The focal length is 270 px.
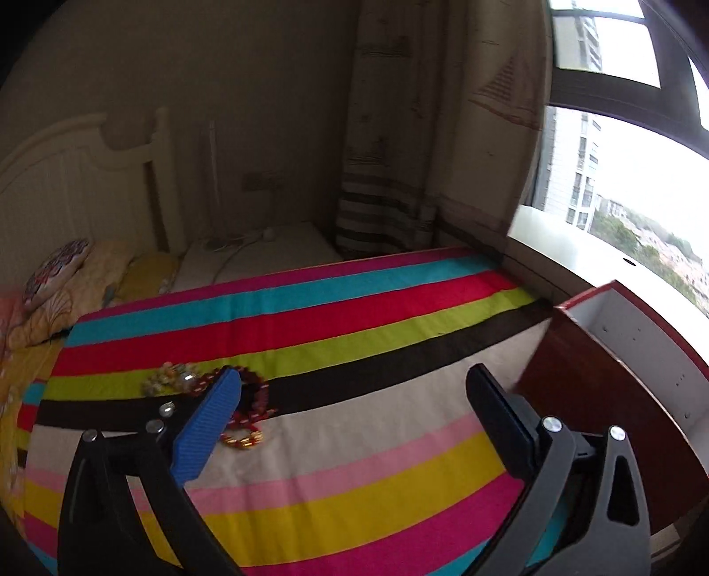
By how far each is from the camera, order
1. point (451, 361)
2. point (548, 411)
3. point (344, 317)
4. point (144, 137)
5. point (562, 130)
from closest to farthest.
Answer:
point (548, 411) → point (451, 361) → point (344, 317) → point (562, 130) → point (144, 137)

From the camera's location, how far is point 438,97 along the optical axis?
48.2 centimetres

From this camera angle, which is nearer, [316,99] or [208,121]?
[208,121]

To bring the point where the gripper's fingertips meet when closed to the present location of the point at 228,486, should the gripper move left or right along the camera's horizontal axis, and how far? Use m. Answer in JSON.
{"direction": "left", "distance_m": 0.092}

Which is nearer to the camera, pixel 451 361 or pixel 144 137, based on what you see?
pixel 451 361

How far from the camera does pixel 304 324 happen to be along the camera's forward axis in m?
0.314

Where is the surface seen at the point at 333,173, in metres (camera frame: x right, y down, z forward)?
(-0.080, -0.472, 1.016)

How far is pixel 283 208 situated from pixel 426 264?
0.739 meters

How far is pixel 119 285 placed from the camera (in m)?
0.640

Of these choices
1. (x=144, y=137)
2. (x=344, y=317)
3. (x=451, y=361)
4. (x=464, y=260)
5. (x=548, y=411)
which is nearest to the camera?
(x=548, y=411)

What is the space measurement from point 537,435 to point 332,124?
110.6 cm

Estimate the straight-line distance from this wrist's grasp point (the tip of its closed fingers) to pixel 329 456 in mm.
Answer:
104

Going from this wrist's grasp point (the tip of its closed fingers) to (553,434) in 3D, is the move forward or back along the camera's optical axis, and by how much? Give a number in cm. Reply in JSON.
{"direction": "back", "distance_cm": 7.6}

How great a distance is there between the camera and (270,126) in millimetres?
837

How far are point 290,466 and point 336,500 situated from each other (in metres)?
0.043

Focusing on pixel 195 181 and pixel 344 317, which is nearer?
pixel 344 317

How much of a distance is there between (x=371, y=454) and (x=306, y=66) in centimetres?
113.3

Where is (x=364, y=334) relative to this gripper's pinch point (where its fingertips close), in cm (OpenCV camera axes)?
(1.3, 1.2, 17.2)

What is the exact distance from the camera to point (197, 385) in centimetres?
22.4

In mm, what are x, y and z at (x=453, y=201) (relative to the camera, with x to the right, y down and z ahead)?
(216, -195, 538)

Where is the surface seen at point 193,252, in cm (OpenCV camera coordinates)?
(-56.6, -14.1, 84.1)

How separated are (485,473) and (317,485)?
0.418ft

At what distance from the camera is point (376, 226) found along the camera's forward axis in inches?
32.13

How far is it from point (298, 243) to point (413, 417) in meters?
0.765

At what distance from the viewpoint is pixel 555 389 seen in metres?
0.184

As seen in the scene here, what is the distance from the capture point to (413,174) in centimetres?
65.2

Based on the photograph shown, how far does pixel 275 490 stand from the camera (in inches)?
5.98
